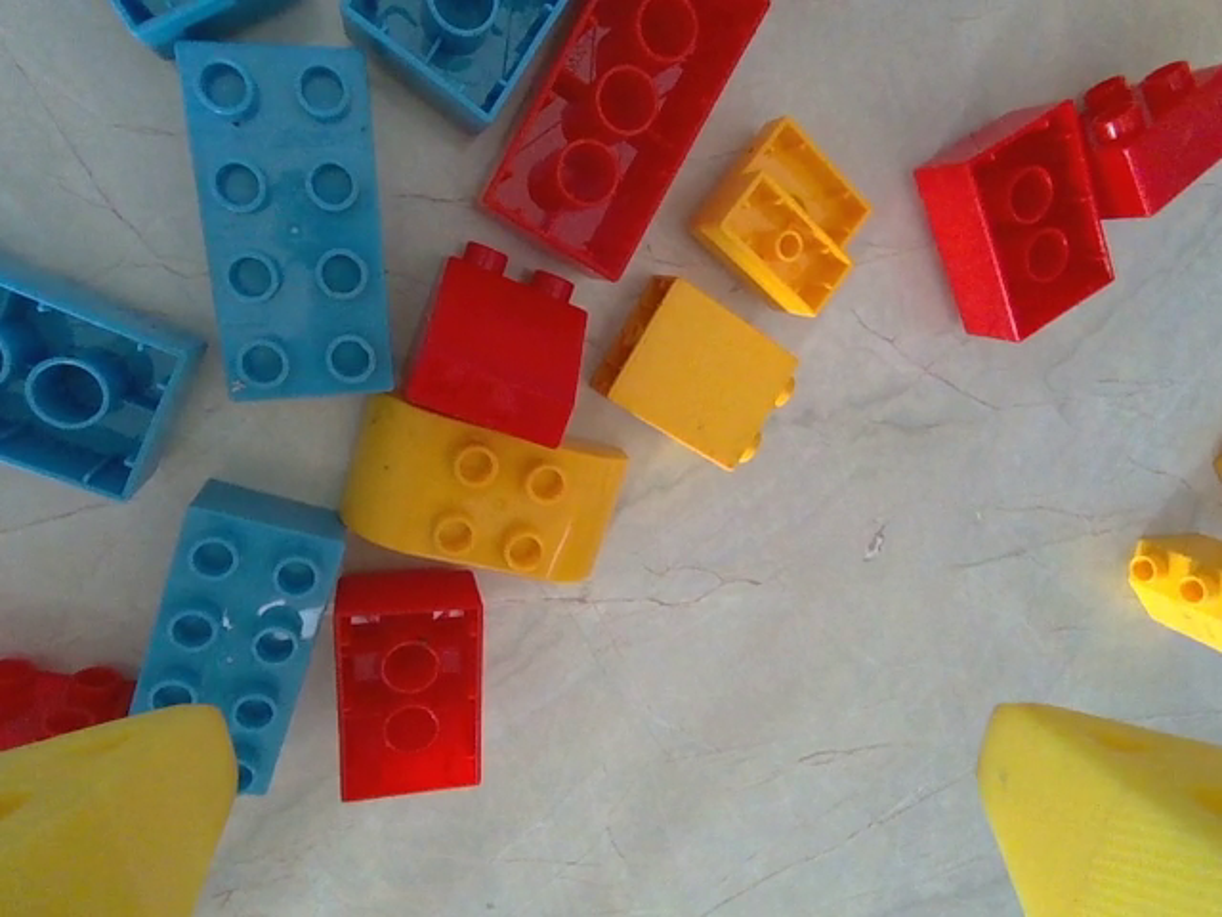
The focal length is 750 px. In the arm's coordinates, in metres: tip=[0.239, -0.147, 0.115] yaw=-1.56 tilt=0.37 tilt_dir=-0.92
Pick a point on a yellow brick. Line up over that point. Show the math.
Yellow brick: at (484, 488)
Where the gripper would land: (495, 541)
Offset right in the picture ≈ -0.002 m
Offset up in the picture ≈ 0.012 m
Picture right, in the arm's axes = (cos(yaw), sin(yaw)) = (cos(-1.56), sin(-1.56)) = (0.011, -1.000)
Picture up, in the arm's axes = (-sin(yaw), cos(yaw)) = (1.000, 0.011)
Move = offset right × picture right + offset up × picture up = -0.002 × (0.011, -1.000) + 0.012 × (1.000, 0.011) = (0.012, 0.002) m
Target = tip + move = (0.239, -0.147) + (0.012, 0.002) = (0.251, -0.145) m
Length of the move = √(0.012² + 0.002²) = 0.012 m
Lined up before moving (within 0.02 m)? 0.012 < 0.02, so yes
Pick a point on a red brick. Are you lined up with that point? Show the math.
Red brick: at (407, 682)
Where the gripper would land: (495, 541)
Offset right in the picture ≈ -0.021 m
Offset up in the picture ≈ -0.032 m
Picture right, in the arm's axes = (cos(yaw), sin(yaw)) = (cos(-1.56), sin(-1.56)) = (0.011, -1.000)
Picture up, in the arm's axes = (-sin(yaw), cos(yaw)) = (1.000, 0.011)
Move = offset right × picture right + offset up × picture up = -0.021 × (0.011, -1.000) + (-0.032) × (1.000, 0.011) = (-0.032, 0.021) m
Target = tip + move = (0.239, -0.147) + (-0.032, 0.021) = (0.207, -0.126) m
Length of the move = √((-0.032)² + 0.021²) = 0.038 m
Lined up (within 0.02 m)? 0.038 ≥ 0.02, so no
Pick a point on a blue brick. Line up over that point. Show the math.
Blue brick: at (239, 621)
Where the gripper would land: (495, 541)
Offset right in the picture ≈ -0.054 m
Offset up in the picture ≈ -0.013 m
Picture right, in the arm's axes = (cos(yaw), sin(yaw)) = (cos(-1.56), sin(-1.56)) = (0.011, -1.000)
Picture up, in the arm's axes = (-sin(yaw), cos(yaw)) = (1.000, 0.011)
Move = offset right × picture right + offset up × picture up = -0.054 × (0.011, -1.000) + (-0.013) × (1.000, 0.011) = (-0.014, 0.054) m
Target = tip + move = (0.239, -0.147) + (-0.014, 0.054) = (0.225, -0.093) m
Length of the move = √((-0.014)² + 0.054²) = 0.056 m
Lined up before moving (within 0.02 m)? 0.056 ≥ 0.02, so no
